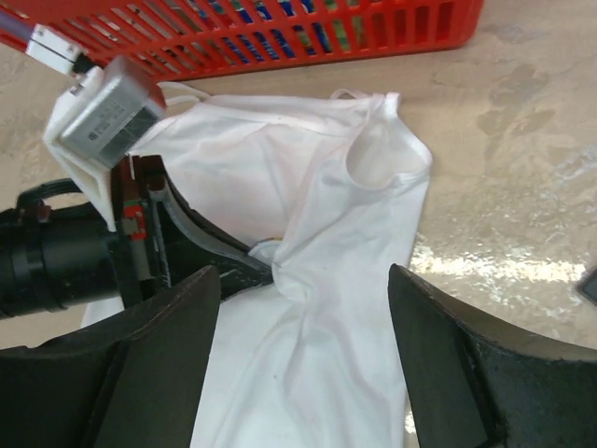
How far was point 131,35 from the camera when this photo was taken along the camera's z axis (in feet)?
0.960

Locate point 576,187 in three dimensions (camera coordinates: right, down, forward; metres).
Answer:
(0.176, -0.028, 0.235)

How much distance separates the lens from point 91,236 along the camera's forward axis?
0.193 m

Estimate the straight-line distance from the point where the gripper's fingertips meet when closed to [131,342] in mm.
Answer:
82

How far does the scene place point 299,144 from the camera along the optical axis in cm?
30.5

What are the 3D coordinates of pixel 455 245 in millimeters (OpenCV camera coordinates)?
(104, 11, 253)

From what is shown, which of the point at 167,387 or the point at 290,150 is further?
the point at 290,150

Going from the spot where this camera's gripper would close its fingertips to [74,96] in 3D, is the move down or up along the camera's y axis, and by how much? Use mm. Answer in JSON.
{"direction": "up", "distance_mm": 72}

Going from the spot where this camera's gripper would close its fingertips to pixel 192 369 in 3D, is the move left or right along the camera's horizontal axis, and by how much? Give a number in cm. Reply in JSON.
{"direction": "left", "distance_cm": 3.3}

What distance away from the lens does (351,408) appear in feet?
0.829

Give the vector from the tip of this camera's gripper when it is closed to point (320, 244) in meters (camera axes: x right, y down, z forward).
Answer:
(0.012, -0.007, 0.133)

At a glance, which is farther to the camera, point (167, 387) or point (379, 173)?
point (379, 173)

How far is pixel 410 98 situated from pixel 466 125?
48 mm

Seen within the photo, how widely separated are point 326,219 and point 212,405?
172 mm

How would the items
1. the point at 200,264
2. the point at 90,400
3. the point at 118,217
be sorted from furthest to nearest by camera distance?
the point at 200,264, the point at 118,217, the point at 90,400

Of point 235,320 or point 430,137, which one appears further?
point 235,320

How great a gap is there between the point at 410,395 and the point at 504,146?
0.679 feet

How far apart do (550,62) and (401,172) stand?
130 mm

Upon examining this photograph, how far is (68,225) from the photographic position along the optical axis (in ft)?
0.633

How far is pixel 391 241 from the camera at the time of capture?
264 mm

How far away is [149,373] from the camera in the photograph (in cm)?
8.3

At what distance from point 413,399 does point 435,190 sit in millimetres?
182

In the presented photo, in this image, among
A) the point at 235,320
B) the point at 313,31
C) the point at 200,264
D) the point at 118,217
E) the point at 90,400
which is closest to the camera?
the point at 90,400

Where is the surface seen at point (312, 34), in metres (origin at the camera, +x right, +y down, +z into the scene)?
(0.004, -0.145, 0.270)

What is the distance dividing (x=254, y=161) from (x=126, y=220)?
0.157m

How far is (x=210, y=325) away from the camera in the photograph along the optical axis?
13.3 cm

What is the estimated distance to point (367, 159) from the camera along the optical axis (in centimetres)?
26.7
